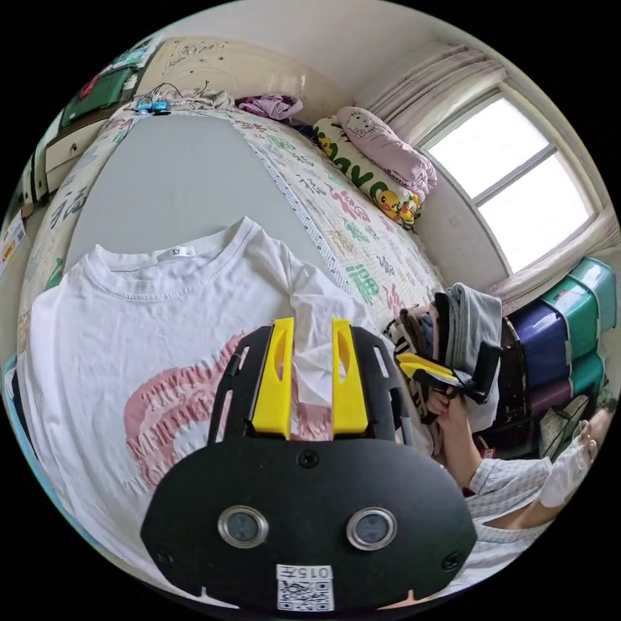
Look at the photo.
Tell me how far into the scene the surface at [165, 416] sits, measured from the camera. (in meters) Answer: Roughly 0.131 m.
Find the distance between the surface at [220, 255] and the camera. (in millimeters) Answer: Roughly 241 mm.
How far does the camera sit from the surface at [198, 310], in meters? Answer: Roughly 0.198 m.
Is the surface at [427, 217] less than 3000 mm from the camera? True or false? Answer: True.
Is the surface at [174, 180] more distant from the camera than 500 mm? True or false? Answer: False.
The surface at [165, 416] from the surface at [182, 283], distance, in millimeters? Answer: Roughly 159 mm.
